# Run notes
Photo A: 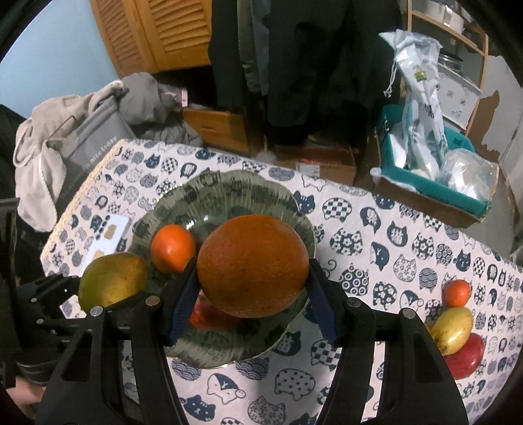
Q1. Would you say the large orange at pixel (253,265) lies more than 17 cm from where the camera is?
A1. no

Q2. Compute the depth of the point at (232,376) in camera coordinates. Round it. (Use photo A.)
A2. about 17 cm

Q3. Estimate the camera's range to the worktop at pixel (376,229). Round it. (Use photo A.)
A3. about 23 cm

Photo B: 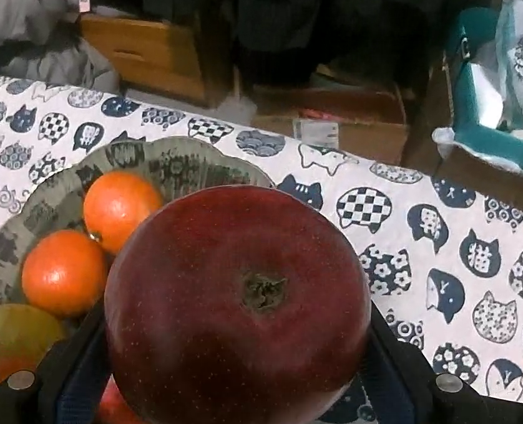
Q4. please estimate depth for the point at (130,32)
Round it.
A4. about 73 cm

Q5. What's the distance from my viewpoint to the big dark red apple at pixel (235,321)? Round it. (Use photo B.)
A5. about 7 cm

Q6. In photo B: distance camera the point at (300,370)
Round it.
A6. about 7 cm

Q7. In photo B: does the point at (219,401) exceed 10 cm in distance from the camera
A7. no

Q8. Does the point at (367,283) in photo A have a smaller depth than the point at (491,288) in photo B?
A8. yes

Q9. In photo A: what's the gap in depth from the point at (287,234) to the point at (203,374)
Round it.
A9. about 8 cm

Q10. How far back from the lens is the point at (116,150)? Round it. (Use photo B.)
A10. about 32 cm

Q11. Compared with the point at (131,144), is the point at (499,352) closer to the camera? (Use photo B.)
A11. yes

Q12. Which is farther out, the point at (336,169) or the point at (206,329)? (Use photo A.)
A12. the point at (336,169)

